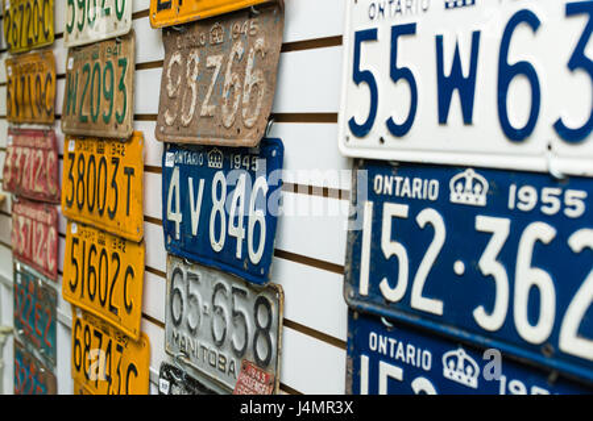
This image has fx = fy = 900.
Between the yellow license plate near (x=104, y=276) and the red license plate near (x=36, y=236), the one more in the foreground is the yellow license plate.
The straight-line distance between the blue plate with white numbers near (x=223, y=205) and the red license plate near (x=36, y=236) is 0.7 meters.
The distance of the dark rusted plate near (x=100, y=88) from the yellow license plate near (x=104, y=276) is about 0.3 meters.
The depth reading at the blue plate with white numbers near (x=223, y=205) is 1.2 meters.
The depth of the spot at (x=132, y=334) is 1.4 meters.
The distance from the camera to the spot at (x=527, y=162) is 0.9 meters.
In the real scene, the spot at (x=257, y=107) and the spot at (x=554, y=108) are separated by 0.4 meters, point to point.
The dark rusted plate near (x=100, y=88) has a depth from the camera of 1.4 meters.
